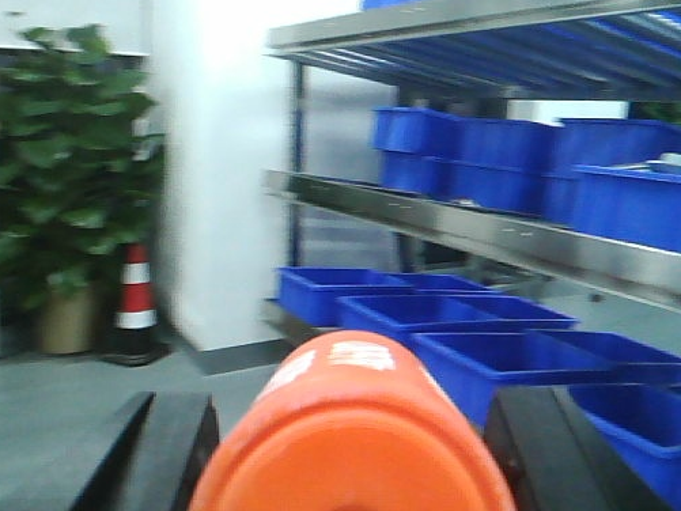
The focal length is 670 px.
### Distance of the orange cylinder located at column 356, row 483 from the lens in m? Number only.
0.08

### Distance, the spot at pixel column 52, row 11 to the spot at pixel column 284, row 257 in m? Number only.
1.89

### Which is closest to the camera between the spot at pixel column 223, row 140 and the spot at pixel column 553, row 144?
spot at pixel column 553, row 144

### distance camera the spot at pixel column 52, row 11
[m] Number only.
3.56

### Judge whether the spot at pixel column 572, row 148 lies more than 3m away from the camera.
No.

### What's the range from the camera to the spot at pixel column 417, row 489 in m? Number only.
0.08

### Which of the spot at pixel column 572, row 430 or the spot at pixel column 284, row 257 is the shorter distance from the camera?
spot at pixel column 572, row 430

